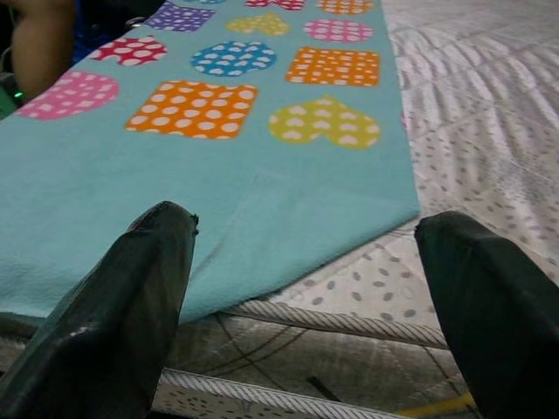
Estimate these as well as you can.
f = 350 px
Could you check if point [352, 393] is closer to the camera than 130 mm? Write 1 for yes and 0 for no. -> 0
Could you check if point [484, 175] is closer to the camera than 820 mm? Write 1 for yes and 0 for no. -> 1
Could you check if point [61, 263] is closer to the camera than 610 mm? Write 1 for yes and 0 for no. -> 1
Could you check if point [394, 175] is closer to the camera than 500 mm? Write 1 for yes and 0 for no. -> 1
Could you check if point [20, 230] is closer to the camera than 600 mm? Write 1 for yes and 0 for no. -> 1
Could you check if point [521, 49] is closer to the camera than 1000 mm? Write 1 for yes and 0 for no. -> 1
